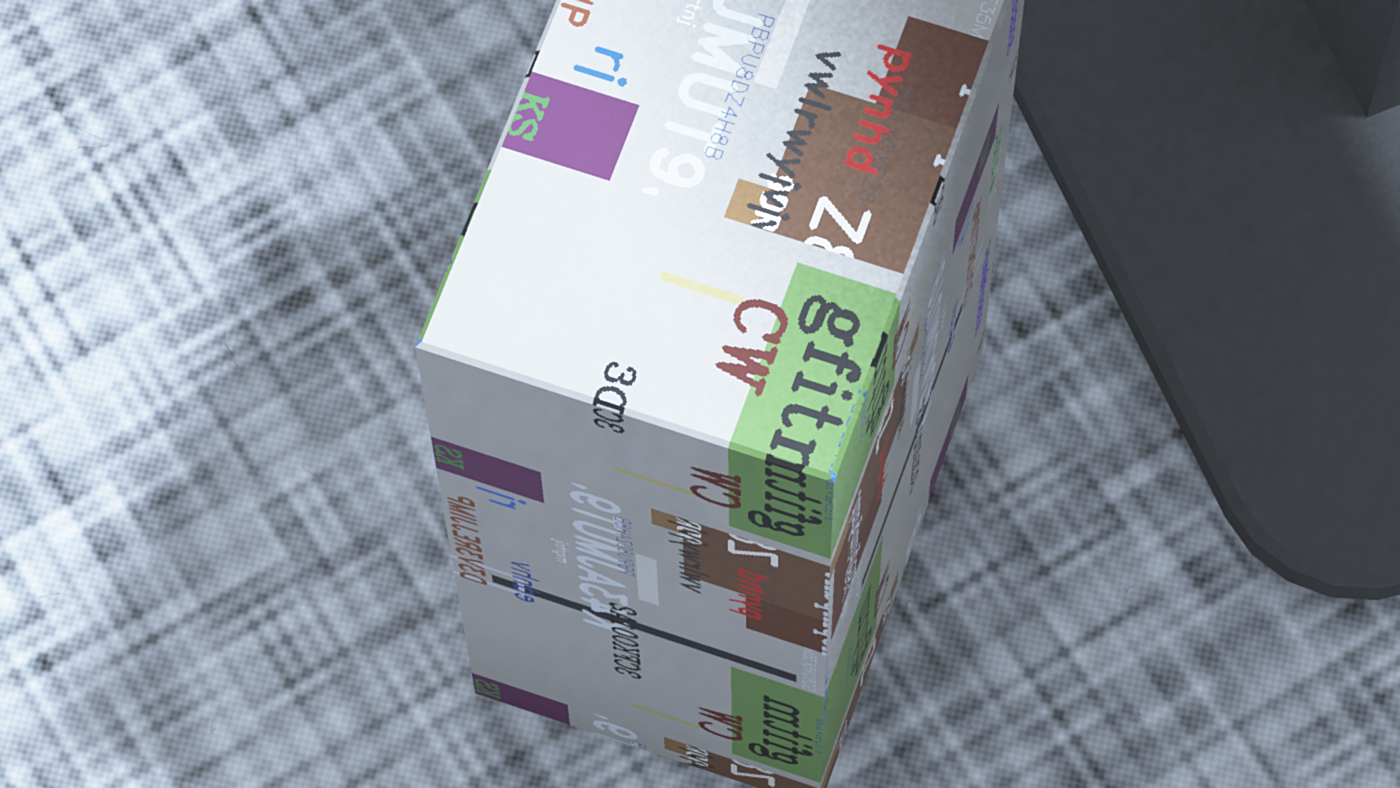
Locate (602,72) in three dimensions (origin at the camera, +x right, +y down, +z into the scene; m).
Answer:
(-0.014, -0.047, 0.674)

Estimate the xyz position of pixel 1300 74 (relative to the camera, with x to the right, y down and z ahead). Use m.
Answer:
(0.108, -0.058, 0.835)

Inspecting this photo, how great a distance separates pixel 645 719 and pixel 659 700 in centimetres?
1.3

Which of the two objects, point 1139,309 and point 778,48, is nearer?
point 778,48

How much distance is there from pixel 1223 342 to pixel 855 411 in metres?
0.18

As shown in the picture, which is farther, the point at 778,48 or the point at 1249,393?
the point at 1249,393

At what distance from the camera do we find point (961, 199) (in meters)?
0.70

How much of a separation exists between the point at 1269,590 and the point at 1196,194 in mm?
73

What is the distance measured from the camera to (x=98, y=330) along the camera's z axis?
829mm

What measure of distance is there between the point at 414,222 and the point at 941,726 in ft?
0.44

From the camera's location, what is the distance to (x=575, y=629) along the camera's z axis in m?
0.75

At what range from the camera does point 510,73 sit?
2.780ft

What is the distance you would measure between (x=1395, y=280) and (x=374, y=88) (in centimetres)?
18.8

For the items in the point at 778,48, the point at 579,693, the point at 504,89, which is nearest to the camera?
the point at 778,48

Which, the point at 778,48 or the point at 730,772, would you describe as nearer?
the point at 778,48

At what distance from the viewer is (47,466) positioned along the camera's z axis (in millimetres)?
819

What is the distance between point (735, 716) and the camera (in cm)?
76.2

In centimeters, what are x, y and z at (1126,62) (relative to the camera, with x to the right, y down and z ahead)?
(7.7, -6.0, 83.6)

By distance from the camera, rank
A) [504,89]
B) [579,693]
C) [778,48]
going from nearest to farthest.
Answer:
1. [778,48]
2. [579,693]
3. [504,89]

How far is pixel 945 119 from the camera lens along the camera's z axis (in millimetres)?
671

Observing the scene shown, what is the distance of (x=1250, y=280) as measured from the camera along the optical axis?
0.82 m

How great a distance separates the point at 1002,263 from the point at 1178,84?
0.04m

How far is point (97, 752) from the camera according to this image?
2.620ft
